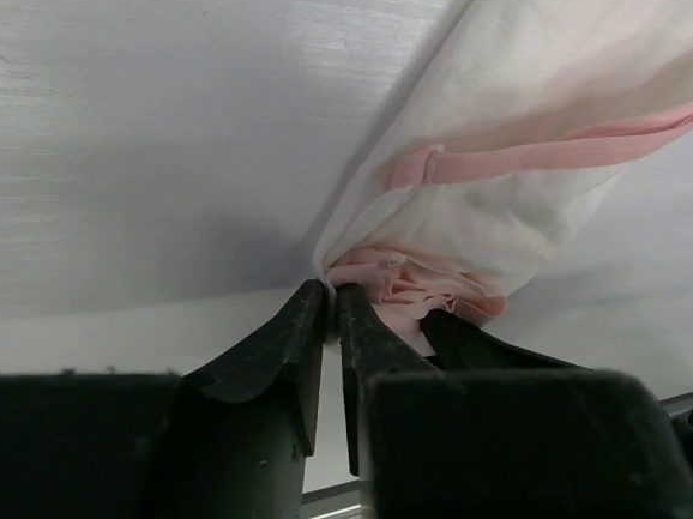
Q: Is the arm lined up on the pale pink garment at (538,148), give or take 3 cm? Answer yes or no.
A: no
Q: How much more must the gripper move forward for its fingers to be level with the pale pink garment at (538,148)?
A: 18 mm
